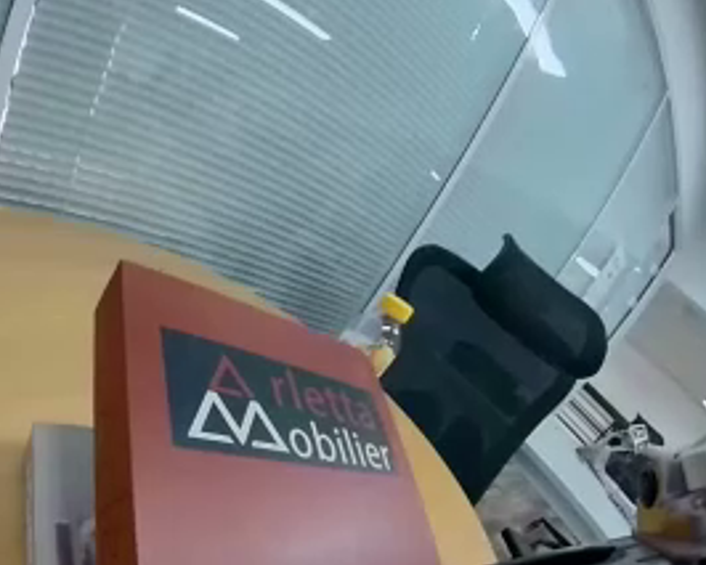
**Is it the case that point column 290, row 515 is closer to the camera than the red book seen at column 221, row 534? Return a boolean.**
False

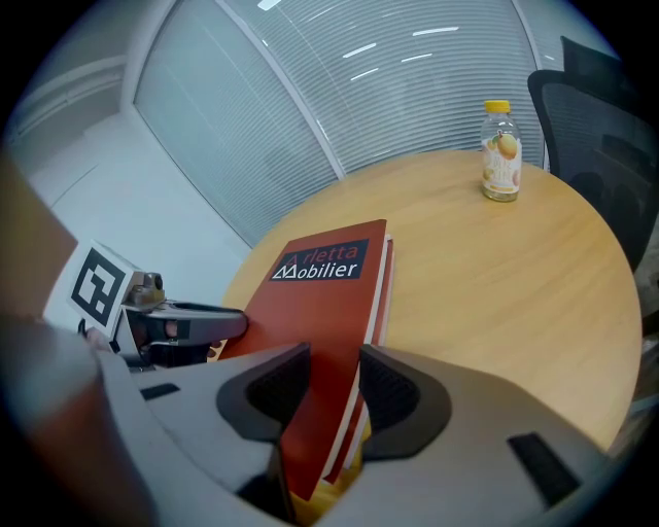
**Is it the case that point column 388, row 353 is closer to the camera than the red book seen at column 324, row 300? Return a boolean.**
True

